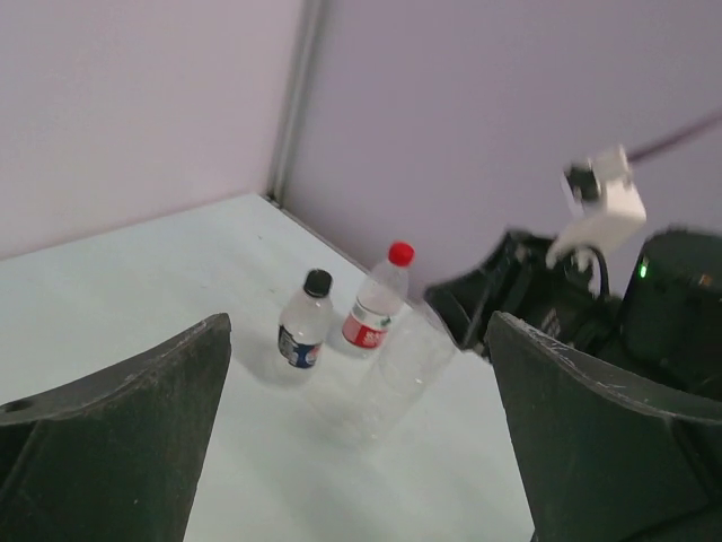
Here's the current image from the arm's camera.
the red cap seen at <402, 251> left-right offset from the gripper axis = Right 48mm.
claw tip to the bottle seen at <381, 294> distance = 416mm.
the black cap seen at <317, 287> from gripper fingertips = 336mm.
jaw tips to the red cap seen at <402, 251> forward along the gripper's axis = 278mm.
